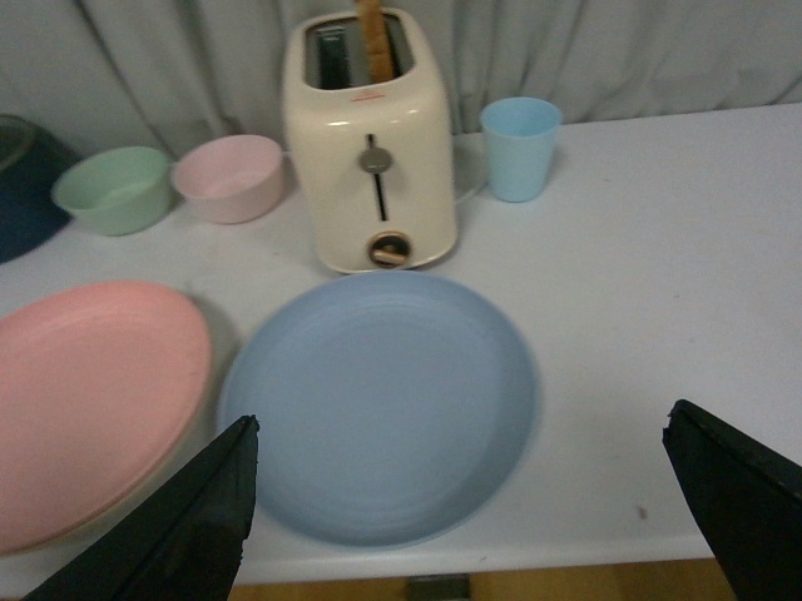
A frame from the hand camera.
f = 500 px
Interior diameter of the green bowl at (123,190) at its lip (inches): 4
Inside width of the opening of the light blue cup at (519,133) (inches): 3
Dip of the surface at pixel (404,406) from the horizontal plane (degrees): 1
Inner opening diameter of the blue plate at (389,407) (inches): 8
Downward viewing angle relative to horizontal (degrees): 49
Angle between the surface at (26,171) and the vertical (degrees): 2
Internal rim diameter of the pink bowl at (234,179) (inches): 4
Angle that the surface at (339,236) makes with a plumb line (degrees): 2
